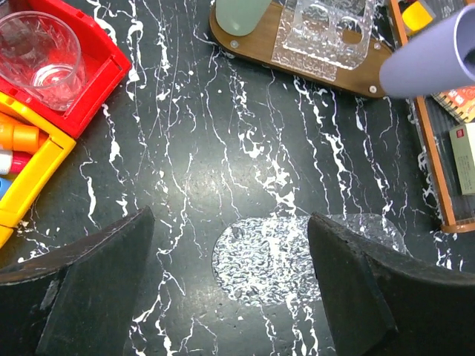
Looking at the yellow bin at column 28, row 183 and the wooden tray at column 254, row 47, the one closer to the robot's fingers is the yellow bin.
